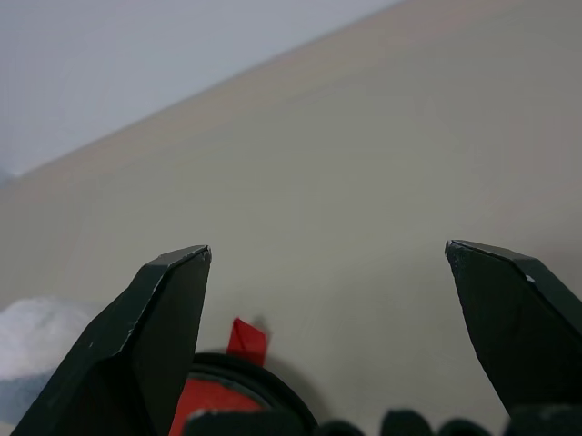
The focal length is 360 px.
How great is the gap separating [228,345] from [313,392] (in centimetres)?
6.1

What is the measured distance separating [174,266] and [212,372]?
14.1 cm

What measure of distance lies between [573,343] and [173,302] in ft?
0.241

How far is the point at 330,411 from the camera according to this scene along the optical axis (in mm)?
173

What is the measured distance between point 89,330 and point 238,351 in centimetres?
16.1

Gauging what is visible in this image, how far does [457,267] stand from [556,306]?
0.108 ft

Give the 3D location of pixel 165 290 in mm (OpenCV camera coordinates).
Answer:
(-24, 14, 71)

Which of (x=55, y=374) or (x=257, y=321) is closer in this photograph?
(x=55, y=374)

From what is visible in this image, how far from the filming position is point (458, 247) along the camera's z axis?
0.097m

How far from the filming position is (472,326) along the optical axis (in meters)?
0.090

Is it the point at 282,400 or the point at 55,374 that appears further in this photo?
the point at 282,400

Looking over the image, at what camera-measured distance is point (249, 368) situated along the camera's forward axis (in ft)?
0.634

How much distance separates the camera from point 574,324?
0.202ft

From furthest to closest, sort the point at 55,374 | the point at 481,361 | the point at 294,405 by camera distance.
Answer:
the point at 294,405 → the point at 481,361 → the point at 55,374

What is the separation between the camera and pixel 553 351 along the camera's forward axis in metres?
0.064

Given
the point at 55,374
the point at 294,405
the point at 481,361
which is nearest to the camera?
the point at 55,374

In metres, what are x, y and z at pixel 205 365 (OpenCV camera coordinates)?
(-0.045, 0.082, 0.199)

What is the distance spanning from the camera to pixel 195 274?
0.091 m

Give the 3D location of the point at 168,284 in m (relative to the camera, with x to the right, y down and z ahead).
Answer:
(-0.024, 0.014, 0.073)

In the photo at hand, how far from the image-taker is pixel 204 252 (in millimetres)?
100

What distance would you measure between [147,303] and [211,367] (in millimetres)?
149

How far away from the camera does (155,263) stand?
78mm
